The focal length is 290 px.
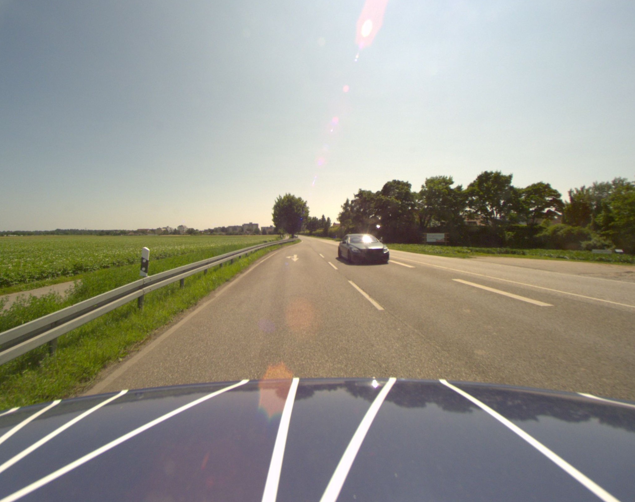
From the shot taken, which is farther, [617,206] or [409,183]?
[409,183]

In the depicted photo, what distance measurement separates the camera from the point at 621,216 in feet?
133

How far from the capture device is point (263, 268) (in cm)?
1350

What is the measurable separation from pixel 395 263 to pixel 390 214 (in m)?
39.3

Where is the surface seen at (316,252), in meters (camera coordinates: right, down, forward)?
(-0.14, 0.10, 23.15)

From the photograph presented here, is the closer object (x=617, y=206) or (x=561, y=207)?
(x=617, y=206)

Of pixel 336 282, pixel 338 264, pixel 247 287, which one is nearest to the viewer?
pixel 247 287

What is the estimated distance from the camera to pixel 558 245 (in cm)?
5293

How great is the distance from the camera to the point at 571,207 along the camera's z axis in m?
59.8

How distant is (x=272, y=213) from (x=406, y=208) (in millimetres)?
33280

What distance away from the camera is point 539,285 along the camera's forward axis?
8.95m

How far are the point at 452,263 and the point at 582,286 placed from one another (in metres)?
6.10

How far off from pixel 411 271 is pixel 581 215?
66950 millimetres

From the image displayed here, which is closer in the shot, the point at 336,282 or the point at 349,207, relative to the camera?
the point at 336,282

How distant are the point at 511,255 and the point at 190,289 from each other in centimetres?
2661

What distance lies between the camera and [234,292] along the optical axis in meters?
8.20

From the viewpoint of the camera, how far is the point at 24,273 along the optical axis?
10.3 meters

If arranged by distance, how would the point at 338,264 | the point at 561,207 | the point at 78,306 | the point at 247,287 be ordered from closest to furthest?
the point at 78,306
the point at 247,287
the point at 338,264
the point at 561,207

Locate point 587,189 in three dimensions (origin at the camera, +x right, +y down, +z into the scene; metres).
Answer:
(51.81, -12.04, 58.67)

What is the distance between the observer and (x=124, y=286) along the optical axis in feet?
23.8

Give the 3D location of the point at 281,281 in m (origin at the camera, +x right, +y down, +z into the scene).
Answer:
(-1.31, 1.05, 10.03)

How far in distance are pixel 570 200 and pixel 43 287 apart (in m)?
79.7

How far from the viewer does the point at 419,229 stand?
6250 cm
